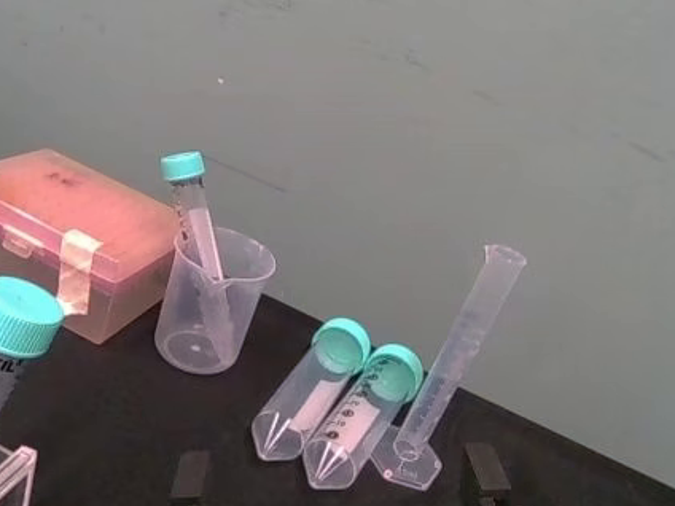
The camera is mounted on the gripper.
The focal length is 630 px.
1. From where this photo was taken, how far away is the spot at <3, 142>? A rough figure will do.
32 inches
2. what depth is the spot at <548, 260> at
A rough figure will do.
25 inches
3. depth of the spot at <242, 121>
A rough figure will do.
28 inches
4. Find the depth of the spot at <43, 108>. A rough figure will do.
30 inches
5. Tell me the distance from the viewpoint to the spot at <378, 131>. A rough figure will do.
26 inches
